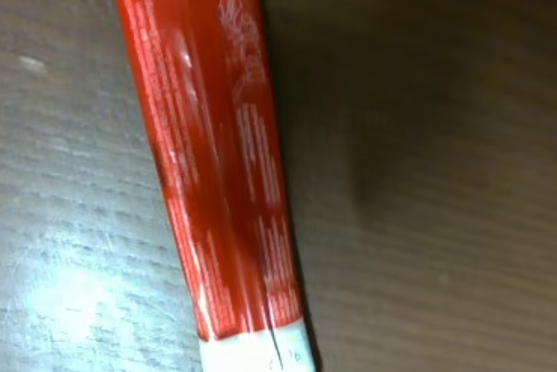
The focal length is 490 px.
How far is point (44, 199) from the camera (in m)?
0.121
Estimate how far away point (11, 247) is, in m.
0.123
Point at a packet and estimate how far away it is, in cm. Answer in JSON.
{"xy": [191, 18], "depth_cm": 10.3}
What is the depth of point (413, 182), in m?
0.131
